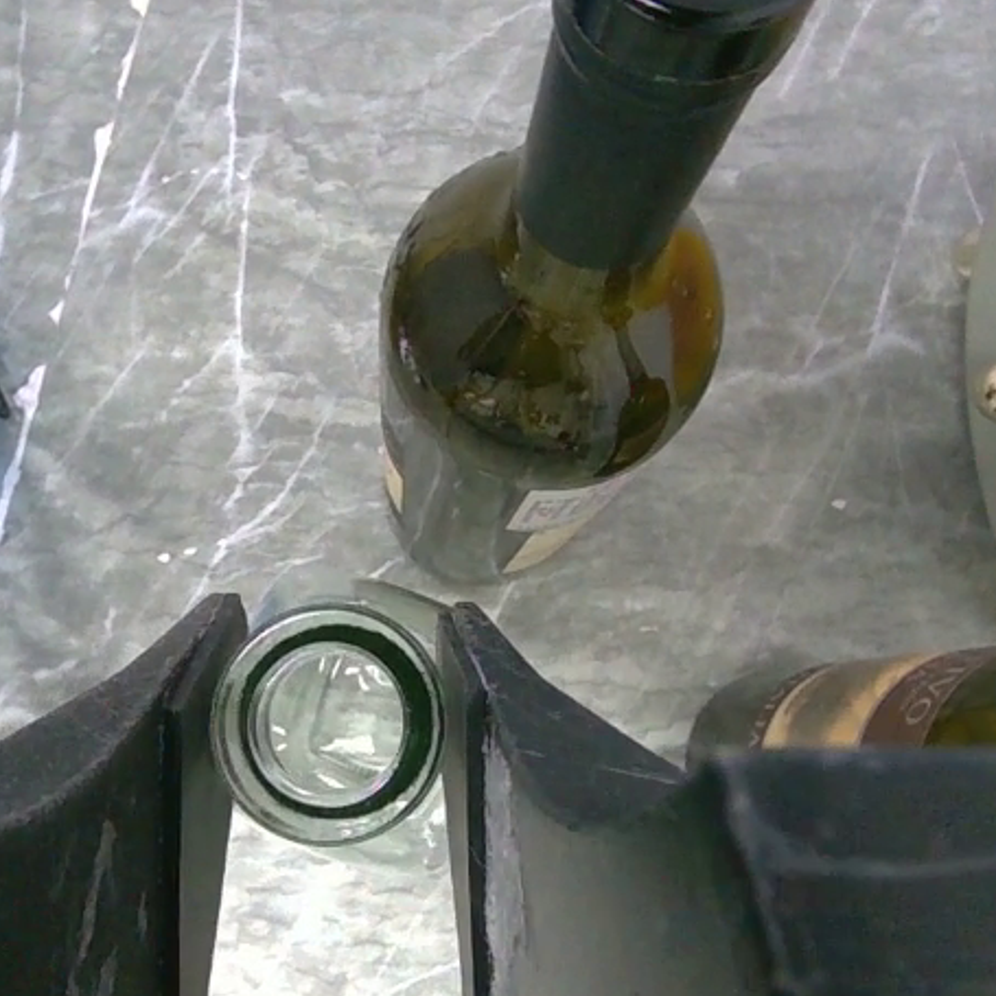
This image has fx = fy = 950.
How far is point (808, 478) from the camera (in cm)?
38.7
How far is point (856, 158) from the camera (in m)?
0.42
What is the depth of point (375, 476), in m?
0.39
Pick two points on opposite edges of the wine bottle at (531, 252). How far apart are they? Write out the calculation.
Real size ≈ 6.6 cm
Edges: (413, 220), (721, 305)
Apparent size = sqrt((721 - 413)^2 + (305 - 220)^2) = 320 px
